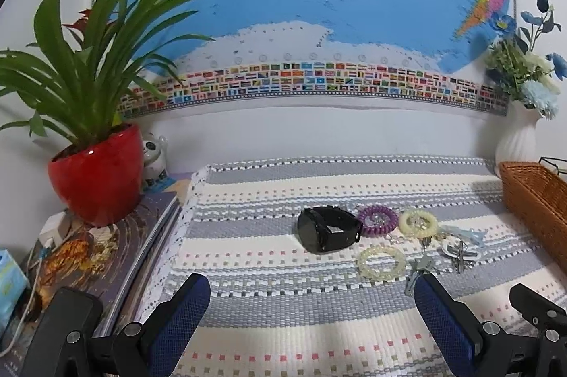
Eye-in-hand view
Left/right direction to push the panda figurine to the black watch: right.
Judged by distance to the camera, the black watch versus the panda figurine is closer.
